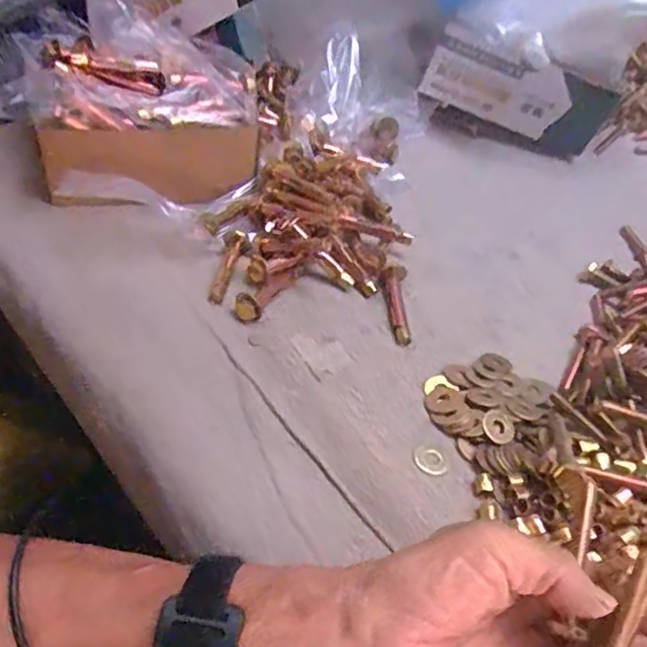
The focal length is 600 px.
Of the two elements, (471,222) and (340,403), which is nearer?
(340,403)

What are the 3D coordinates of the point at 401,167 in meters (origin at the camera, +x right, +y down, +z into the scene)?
(0.065, -0.131, 0.557)

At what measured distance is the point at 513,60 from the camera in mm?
548

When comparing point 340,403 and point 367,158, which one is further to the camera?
point 367,158

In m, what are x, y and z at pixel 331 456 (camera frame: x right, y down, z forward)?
(0.004, 0.078, 0.338)

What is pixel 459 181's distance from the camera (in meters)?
0.57

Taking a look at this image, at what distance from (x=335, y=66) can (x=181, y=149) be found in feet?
0.51

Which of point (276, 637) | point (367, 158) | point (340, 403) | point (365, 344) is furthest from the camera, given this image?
point (367, 158)

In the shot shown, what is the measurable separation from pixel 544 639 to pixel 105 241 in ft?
1.22

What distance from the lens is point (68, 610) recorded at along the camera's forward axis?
234 mm

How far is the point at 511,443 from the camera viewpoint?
1.162 feet

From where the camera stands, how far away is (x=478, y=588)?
0.21 metres

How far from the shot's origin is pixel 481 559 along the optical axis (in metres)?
0.21

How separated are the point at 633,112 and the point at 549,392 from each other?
39.7 centimetres

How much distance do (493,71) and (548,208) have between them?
4.92 inches

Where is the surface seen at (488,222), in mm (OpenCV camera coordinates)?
(136, -79, 533)

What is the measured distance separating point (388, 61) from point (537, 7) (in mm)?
125

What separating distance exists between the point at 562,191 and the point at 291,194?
25.9cm

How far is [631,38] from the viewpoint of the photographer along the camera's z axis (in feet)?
1.77

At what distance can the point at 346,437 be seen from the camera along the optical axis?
0.35 m

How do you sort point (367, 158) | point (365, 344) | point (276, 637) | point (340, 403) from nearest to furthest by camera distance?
1. point (276, 637)
2. point (340, 403)
3. point (365, 344)
4. point (367, 158)

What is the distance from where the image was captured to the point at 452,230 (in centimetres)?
52.1

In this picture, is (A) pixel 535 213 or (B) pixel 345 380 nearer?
(B) pixel 345 380
